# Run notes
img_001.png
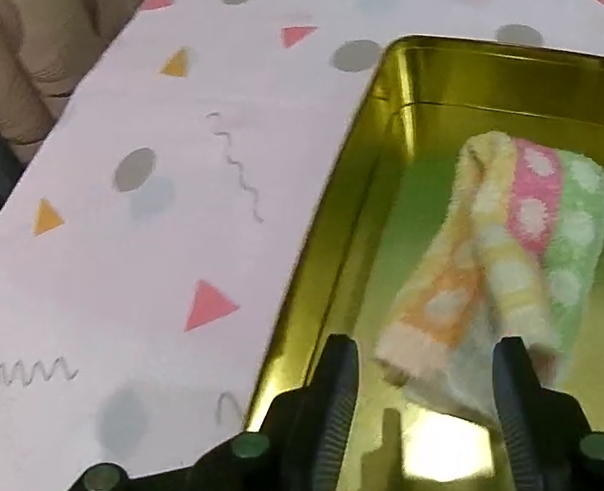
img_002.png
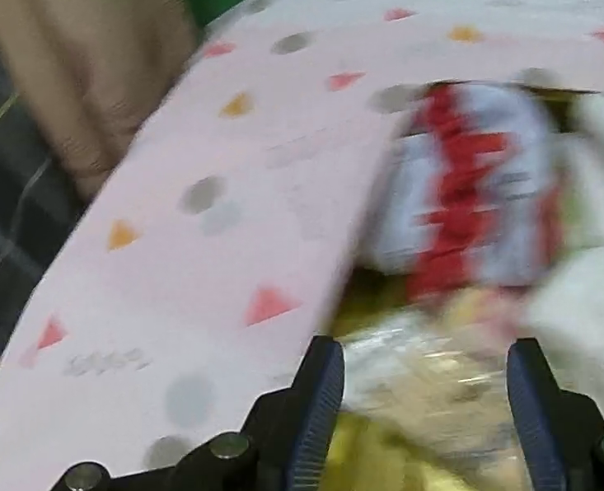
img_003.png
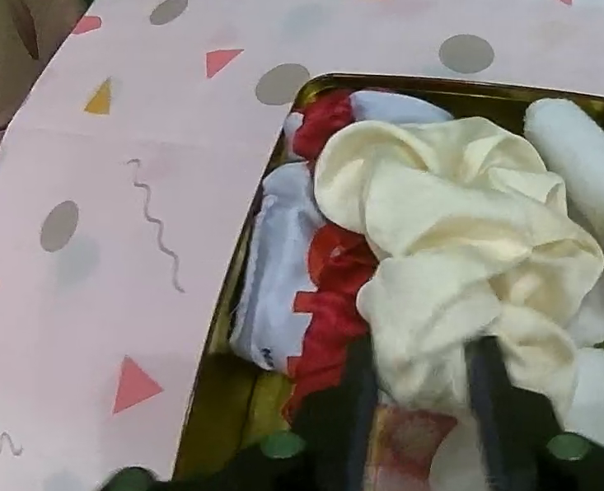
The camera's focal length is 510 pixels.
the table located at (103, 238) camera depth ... 258 mm
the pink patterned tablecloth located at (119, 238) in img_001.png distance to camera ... 273 mm
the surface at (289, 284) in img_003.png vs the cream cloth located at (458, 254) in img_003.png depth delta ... 53 mm
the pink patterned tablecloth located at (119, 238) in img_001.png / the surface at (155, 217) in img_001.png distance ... 25 mm
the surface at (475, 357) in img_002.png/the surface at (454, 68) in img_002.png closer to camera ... the surface at (475, 357) in img_002.png
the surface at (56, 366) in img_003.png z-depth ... 233 mm
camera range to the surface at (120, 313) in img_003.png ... 235 mm
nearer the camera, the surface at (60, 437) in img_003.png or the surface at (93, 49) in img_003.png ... the surface at (60, 437) in img_003.png
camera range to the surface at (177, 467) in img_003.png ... 148 mm
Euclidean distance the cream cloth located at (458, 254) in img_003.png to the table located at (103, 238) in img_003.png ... 202 mm
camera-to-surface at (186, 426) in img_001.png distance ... 211 mm
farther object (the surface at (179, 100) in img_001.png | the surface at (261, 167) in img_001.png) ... the surface at (179, 100) in img_001.png
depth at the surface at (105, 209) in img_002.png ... 383 mm
